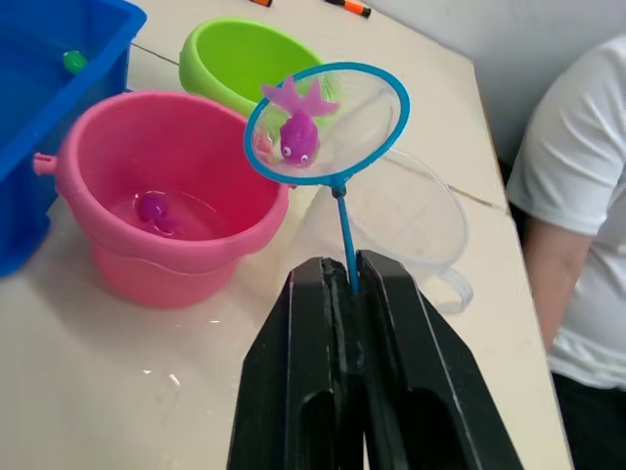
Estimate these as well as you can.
Q: How far is point (372, 322) located from point (299, 158)?
(a) 12.6 cm
(b) 20.8 cm
A: a
Q: How far is point (261, 281) located from point (200, 369)?
(a) 15.1 cm
(b) 68.4 cm
(c) 7.1 cm
(d) 32.1 cm
A: c
Q: How far is point (75, 39) located from point (598, 156)?
(a) 41.0 cm
(b) 61.3 cm
(c) 18.3 cm
(d) 27.4 cm
A: b
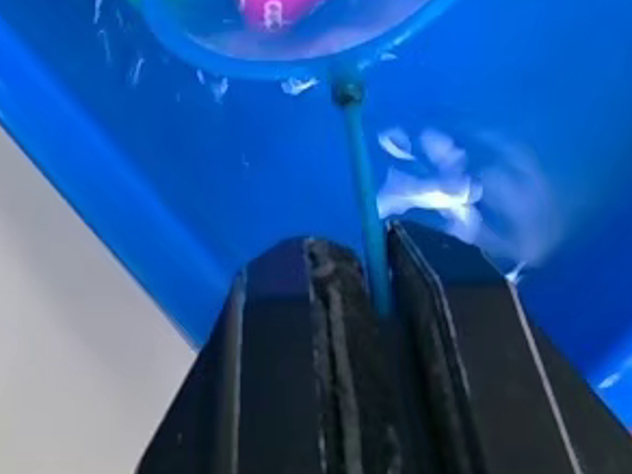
Q: How far is point (431, 321) located from point (31, 312)?
(a) 7.2 cm
(b) 15.1 cm
(c) 10.4 cm
A: b
Q: How far is point (591, 457) located from point (578, 401)? (Unit: cm)
A: 0.5 cm.
Q: How far is point (587, 53) located from point (159, 252)?
(a) 24.6 cm
(b) 46.4 cm
(c) 13.1 cm
(d) 6.9 cm
A: c
